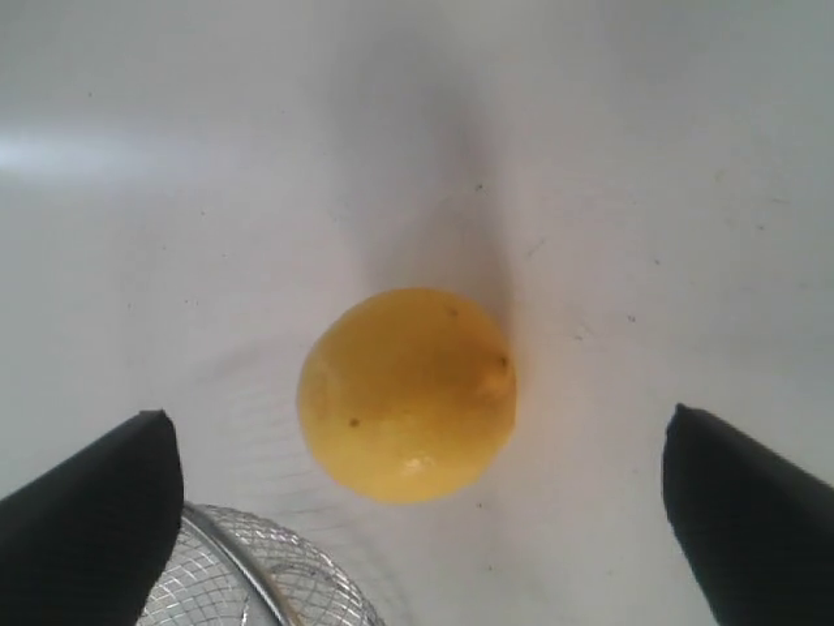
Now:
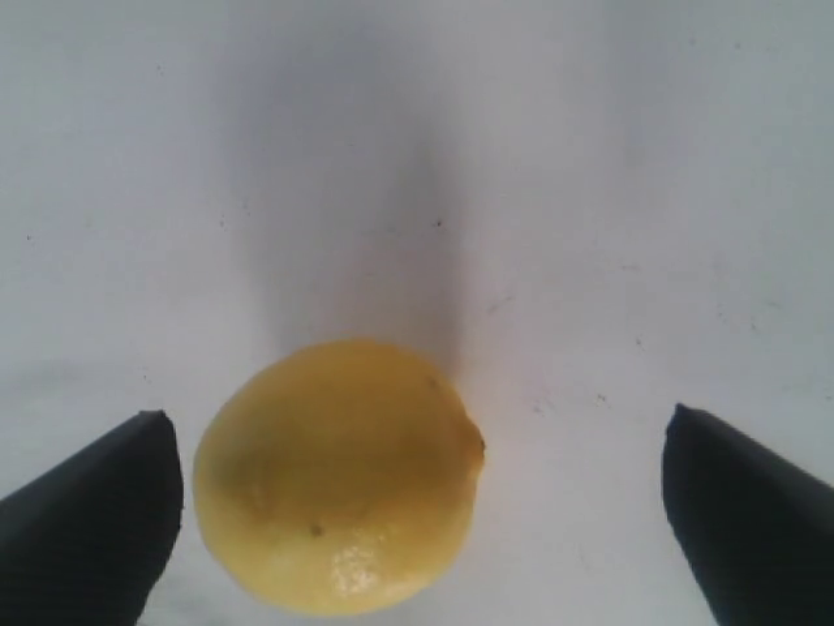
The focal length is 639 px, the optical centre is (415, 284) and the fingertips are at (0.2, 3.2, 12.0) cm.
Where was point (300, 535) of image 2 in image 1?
[345, 427]
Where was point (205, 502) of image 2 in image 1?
[301, 413]
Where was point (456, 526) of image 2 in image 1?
[472, 424]
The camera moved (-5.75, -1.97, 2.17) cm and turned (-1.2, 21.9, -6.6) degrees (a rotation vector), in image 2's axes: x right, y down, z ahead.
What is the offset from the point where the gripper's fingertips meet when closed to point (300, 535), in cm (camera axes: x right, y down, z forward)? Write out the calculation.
Match in image 1: (345, 427)
Lens distortion: small
With the camera's turn undone = (345, 427) rotated by (1.2, -21.9, 6.6) degrees = (56, 405)
Shift in x = 56 - 300 = -244 px
Pixels from centre = 56 - 415 = -359 px
Depth = (focal length * move right - pixels from centre * move ahead) / shift = (639 * (-5.75) - (-359) * 2.17) / (-244) = (-3674.25 - (-779.03)) / (-244) = -2895.22 / (-244) = 11.9 cm
Right of the camera = (x - centre x) * depth / focal length = (300 - 415) * 11.9 / 639 = -2.1 cm
Down from the camera = (y - centre y) * depth / focal length = (535 - 284) * 11.9 / 639 = 4.7 cm
Offset = (right, down, depth) - fingertips = (-2.1, 4.7, 11.9) - (0.2, 3.2, 12.0) = (-2.3, 1.5, -0.1) cm
Between the fingers? maybe
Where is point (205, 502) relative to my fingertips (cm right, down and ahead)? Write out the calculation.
Match in image 1: (301, 413)
Lens distortion: small
With the camera's turn undone = (301, 413) rotated by (1.2, -21.9, 6.6) degrees = (0, 387)
Shift in x = 0 - 205 = -205 px
Pixels from centre = 0 - 415 = -415 px
Depth = (focal length * move right - pixels from centre * move ahead) / shift = (639 * (-5.75) - (-415) * 2.17) / (-205) = (-3674.25 - (-900.55)) / (-205) = -2773.7 / (-205) = 13.5 cm
Right of the camera = (x - centre x) * depth / focal length = (205 - 415) * 13.5 / 639 = -4.4 cm
Down from the camera = (y - centre y) * depth / focal length = (502 - 284) * 13.5 / 639 = 4.6 cm
Offset = (right, down, depth) - fingertips = (-4.4, 4.6, 13.5) - (0.2, 3.2, 12.0) = (-4.6, 1.4, 1.5) cm
Between the fingers? no
